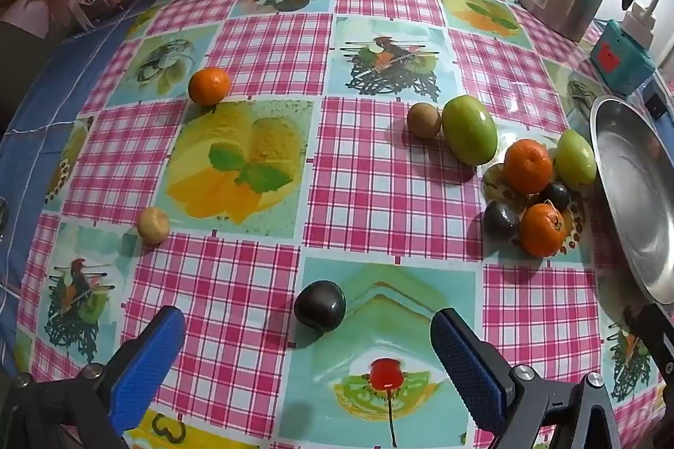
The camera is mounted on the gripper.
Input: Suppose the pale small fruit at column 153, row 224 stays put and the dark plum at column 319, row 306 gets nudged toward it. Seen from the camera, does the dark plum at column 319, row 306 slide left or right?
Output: left
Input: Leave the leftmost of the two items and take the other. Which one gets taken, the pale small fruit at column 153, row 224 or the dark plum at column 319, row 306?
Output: the dark plum
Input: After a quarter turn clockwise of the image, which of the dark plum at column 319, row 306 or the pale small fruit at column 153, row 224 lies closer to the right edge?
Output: the pale small fruit
